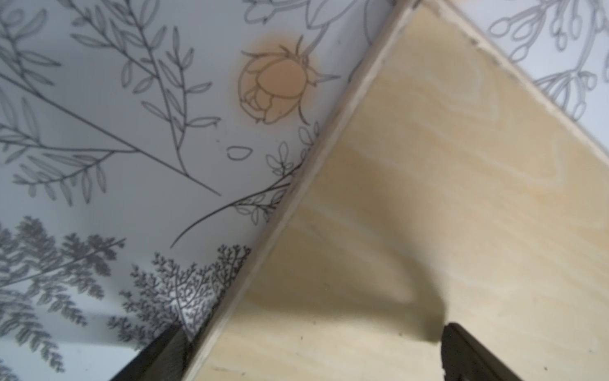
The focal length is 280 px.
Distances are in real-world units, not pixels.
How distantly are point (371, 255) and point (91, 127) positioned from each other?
0.294ft

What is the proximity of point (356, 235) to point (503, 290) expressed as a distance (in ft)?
0.208

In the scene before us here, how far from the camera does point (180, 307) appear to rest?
96 millimetres

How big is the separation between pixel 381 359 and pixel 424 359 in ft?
0.060

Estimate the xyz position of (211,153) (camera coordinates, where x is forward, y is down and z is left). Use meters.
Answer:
(0.080, -0.010, 0.027)

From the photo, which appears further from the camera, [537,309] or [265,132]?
[537,309]

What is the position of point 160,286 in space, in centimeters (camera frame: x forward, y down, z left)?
(9.3, 2.9, 4.7)

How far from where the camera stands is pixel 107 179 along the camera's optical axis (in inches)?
3.13

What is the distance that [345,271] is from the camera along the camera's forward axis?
95 mm

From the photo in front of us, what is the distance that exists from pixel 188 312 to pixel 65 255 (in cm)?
4.0

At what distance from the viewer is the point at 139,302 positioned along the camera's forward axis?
9.4 cm

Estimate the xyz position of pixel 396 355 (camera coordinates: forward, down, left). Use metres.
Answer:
(0.109, 0.060, -0.036)

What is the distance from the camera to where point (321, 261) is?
0.305 ft

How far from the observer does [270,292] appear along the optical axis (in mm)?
95

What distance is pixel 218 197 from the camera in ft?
0.276

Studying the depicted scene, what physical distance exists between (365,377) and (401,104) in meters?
0.098

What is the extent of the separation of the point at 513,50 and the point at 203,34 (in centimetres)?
8.7

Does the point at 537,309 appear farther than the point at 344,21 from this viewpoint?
Yes

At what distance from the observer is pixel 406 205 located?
90 mm

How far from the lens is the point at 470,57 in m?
0.077

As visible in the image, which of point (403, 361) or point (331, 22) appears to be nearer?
point (331, 22)
